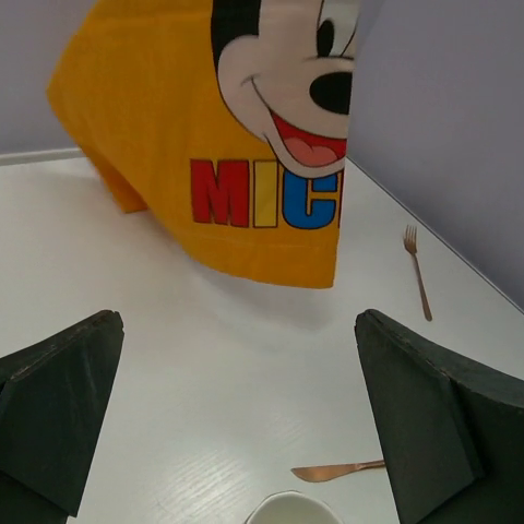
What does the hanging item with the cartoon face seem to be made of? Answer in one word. Fabric
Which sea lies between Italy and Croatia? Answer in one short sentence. The Adriatic Sea lies between Italy and Croatia.
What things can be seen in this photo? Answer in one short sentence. There is a yellow-orange cloth with a cartoon mouse, a fork, a knife, part of a white round object, and two dark gripper fingers over a white surface.
Left or right: where is the knife at (340,469) relative to the jaws? Right
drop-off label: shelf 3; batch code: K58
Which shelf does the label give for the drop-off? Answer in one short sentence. The label gives shelf 3 for the drop-off.
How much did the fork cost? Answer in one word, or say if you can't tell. Unknown
